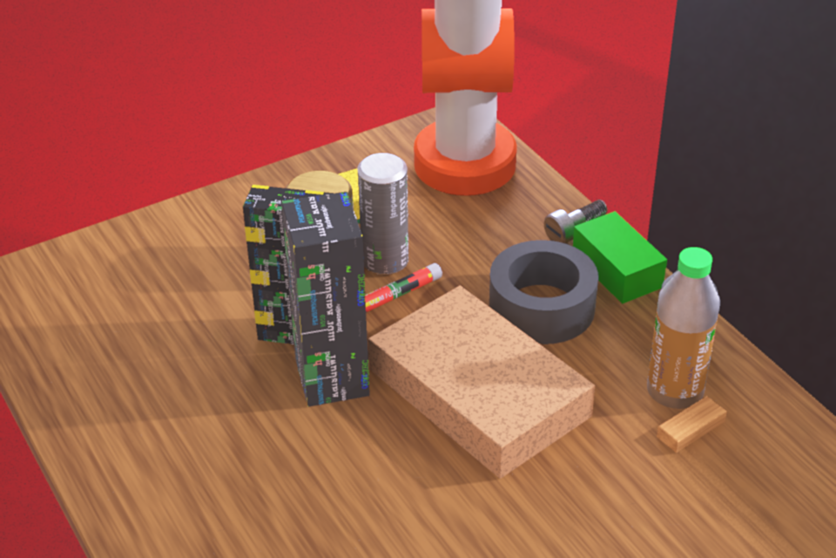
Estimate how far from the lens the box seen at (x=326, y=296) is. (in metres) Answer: 1.33
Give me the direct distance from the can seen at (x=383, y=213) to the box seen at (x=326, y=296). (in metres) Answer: 0.21
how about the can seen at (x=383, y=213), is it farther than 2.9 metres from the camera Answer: No
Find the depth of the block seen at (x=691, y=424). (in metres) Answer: 1.37
